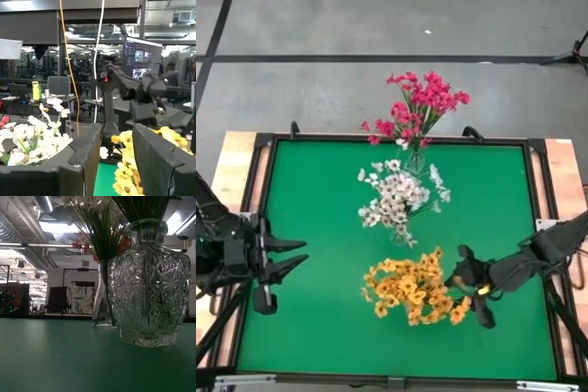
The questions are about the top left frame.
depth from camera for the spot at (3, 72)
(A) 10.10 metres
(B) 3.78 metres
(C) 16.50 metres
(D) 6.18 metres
(B) 3.78 metres
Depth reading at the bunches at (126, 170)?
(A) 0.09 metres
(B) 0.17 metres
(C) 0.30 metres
(C) 0.30 metres
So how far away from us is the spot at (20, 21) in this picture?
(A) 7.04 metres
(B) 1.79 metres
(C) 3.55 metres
(C) 3.55 metres
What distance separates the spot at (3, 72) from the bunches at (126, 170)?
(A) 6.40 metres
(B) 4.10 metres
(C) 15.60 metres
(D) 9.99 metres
(B) 4.10 metres
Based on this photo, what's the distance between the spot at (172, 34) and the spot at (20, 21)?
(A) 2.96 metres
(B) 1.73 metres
(A) 2.96 metres
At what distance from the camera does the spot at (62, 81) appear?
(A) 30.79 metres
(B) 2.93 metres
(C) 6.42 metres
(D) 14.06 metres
(B) 2.93 metres
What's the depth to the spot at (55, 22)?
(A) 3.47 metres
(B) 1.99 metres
(A) 3.47 metres
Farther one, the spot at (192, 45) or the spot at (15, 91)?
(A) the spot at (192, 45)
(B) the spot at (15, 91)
(A) the spot at (192, 45)
